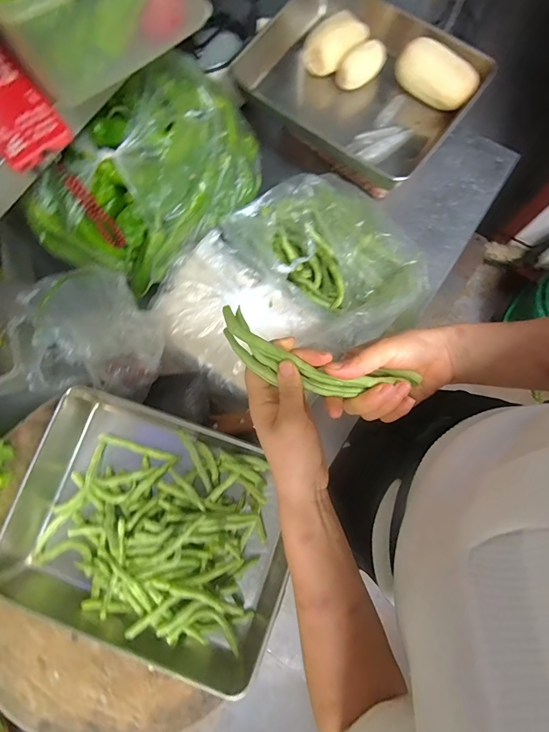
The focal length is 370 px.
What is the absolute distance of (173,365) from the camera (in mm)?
545

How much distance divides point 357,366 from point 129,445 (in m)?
0.356

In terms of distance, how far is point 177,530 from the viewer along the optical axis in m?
0.463

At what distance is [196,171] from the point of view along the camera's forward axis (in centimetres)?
52.4

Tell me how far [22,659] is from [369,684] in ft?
1.507

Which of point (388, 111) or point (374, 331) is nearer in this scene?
point (374, 331)

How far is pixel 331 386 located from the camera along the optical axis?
0.341 m

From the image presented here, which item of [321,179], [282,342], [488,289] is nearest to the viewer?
[282,342]

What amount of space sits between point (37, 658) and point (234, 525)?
1.024 ft

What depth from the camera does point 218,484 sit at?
50.7 centimetres

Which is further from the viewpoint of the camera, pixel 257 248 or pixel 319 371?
pixel 257 248

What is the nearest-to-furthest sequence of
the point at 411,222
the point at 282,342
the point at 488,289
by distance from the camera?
the point at 282,342
the point at 411,222
the point at 488,289

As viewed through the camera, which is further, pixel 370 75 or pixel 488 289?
pixel 488 289

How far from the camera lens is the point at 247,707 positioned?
1.111 metres

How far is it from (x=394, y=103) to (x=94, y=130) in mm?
494

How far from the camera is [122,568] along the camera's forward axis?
454 mm

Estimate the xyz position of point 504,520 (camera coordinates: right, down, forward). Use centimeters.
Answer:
(13.3, 9.0, 21.2)

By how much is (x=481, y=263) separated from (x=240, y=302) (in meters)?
1.271

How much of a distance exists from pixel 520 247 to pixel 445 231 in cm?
90.0

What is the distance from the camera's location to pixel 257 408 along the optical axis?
33.1 centimetres

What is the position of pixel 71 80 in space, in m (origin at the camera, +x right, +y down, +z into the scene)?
(-0.214, -0.302, 0.387)

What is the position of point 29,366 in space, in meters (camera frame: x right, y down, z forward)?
(-0.362, 0.000, 0.541)

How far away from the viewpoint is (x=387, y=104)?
64.9cm
